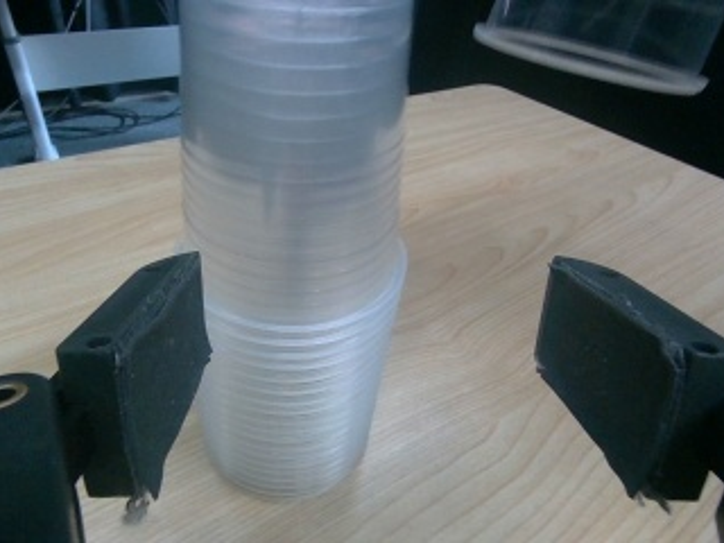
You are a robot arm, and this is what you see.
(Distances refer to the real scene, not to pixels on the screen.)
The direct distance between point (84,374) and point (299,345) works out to 7.6 cm.
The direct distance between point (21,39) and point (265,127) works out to 160.7 cm.
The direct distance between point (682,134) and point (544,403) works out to 107.8 cm.
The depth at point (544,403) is 23.6 cm.
